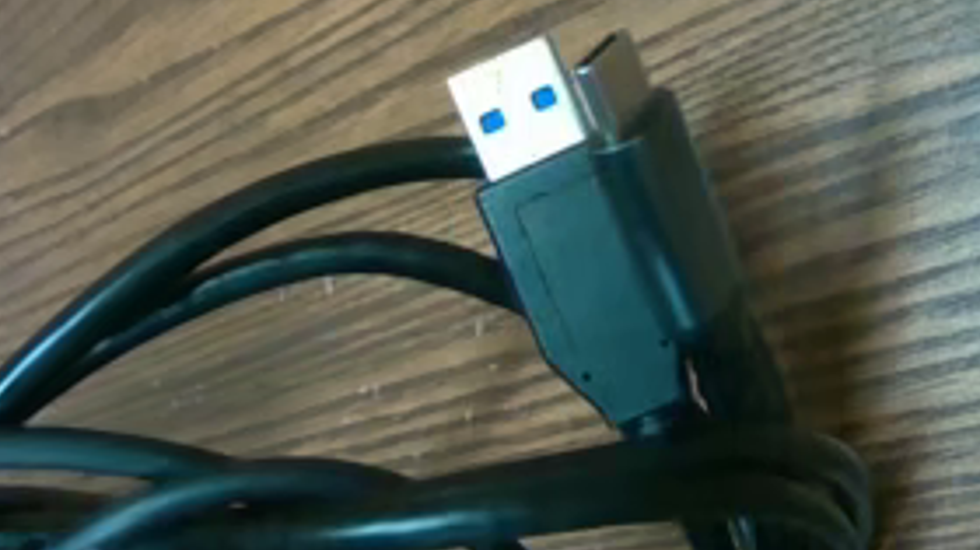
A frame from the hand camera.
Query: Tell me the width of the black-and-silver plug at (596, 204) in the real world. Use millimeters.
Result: 21 mm or so.
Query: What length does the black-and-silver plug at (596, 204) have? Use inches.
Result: around 1.5 in
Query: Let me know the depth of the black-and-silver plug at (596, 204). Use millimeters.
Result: About 105 mm from the camera.
